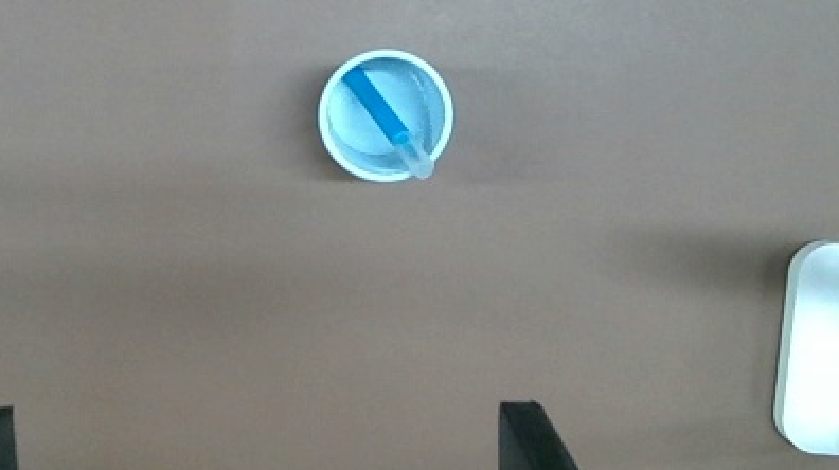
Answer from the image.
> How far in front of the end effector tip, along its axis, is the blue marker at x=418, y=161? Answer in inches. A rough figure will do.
The remaining forward travel before the fingers are even with the blue marker at x=418, y=161 is 15 in.
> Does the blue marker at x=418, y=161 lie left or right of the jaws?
To reach the blue marker at x=418, y=161, the hand has to go right.
